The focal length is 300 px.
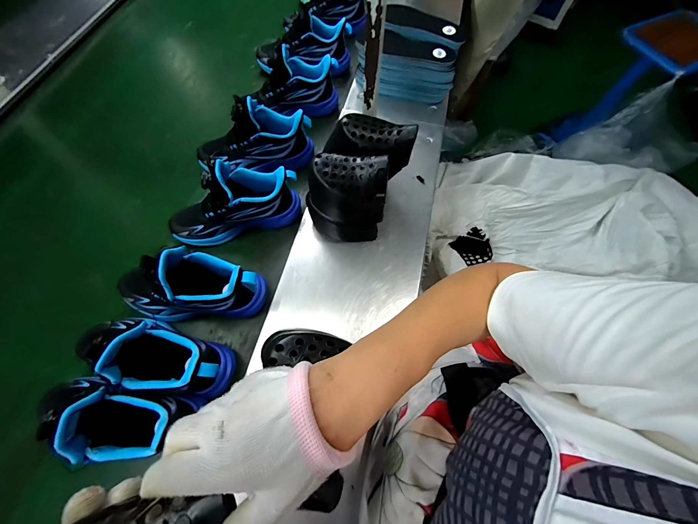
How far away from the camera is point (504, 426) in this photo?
20.0cm

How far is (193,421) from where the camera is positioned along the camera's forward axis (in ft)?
0.61

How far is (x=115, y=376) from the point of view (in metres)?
0.36

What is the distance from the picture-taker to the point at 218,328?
49.9 cm

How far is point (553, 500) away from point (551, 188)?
88.6 cm

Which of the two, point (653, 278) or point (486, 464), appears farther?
point (653, 278)

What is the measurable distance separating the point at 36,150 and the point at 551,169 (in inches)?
57.62

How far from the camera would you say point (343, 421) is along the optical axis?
182 mm

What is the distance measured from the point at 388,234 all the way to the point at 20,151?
39.11 inches

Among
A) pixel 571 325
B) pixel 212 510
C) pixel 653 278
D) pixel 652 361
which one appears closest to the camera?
pixel 652 361

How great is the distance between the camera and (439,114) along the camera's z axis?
0.70 meters

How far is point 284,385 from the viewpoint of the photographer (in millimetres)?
192

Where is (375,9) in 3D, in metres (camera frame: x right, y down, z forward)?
(0.035, -0.325, 0.379)

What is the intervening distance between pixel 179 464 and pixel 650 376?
26.1cm

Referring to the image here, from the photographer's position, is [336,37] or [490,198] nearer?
[336,37]

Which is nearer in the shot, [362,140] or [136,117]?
[362,140]

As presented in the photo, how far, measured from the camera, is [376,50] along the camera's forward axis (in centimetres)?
42.4

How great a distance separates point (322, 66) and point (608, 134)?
1197 millimetres

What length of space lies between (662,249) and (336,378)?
0.84 metres

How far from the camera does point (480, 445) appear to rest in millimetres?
200

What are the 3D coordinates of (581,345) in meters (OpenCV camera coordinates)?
(0.151, 0.054, 0.192)

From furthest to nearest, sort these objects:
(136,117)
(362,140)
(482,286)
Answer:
(136,117) → (362,140) → (482,286)

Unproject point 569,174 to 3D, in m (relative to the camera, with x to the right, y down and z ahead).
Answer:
(0.631, -0.250, 0.844)
